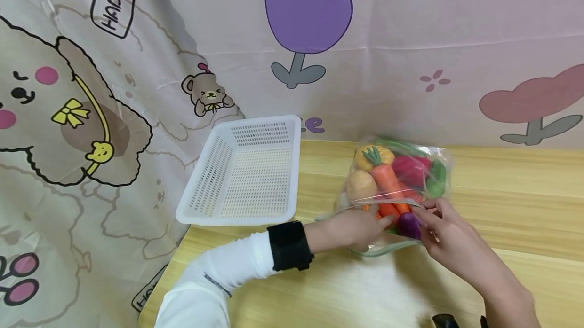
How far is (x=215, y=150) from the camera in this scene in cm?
61.3

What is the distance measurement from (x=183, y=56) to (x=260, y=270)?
48.7 centimetres

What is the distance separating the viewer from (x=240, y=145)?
2.251ft

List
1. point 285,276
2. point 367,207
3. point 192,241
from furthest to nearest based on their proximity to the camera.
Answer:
1. point 192,241
2. point 285,276
3. point 367,207

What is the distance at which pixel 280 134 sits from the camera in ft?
2.11

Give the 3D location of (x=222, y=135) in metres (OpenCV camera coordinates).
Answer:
(-0.209, -0.094, 0.641)

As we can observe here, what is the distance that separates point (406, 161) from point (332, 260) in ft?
0.90

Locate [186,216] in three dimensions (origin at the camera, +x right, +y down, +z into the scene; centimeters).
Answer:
(-23.2, 12.7, 46.8)

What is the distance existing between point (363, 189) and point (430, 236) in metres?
0.16

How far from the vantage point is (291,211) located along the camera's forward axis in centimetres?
42.4

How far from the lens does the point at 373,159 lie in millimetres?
496

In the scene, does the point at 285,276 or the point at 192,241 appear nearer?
the point at 285,276

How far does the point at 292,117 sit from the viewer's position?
60.2 cm

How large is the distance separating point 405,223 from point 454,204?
0.17 m

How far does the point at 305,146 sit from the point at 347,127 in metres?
0.15

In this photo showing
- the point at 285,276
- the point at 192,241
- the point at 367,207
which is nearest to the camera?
the point at 367,207

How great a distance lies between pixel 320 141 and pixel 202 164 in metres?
0.35

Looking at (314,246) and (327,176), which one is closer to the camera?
(314,246)

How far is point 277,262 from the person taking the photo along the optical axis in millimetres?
290

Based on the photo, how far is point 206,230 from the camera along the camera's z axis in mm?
542

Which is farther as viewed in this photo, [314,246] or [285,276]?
[285,276]

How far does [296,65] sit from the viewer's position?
17.76 inches

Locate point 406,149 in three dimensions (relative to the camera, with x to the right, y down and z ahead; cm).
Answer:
(27.7, -4.0, 52.8)
